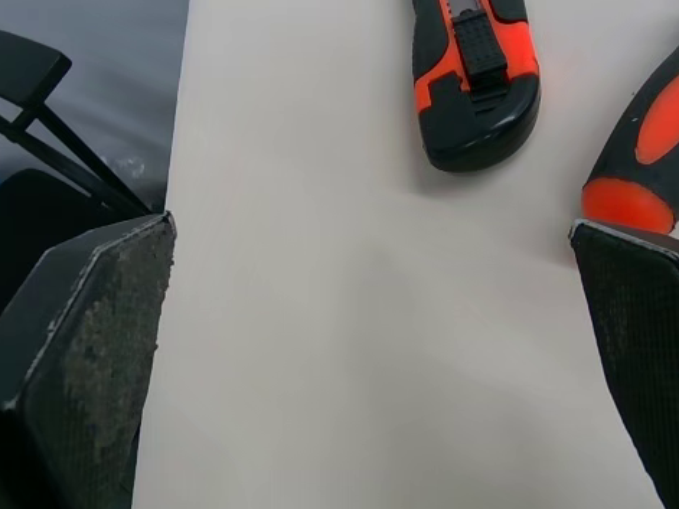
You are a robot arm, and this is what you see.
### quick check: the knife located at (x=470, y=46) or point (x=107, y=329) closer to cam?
Point (x=107, y=329).

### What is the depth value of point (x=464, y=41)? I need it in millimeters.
It's about 177 mm away.

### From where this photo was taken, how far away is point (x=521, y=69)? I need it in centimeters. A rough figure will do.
Close to 16 cm.

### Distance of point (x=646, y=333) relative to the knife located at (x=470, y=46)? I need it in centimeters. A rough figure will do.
Approximately 13 cm.

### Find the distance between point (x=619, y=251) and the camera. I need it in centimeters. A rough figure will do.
8 cm from the camera.

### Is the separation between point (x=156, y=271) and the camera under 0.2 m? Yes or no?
Yes

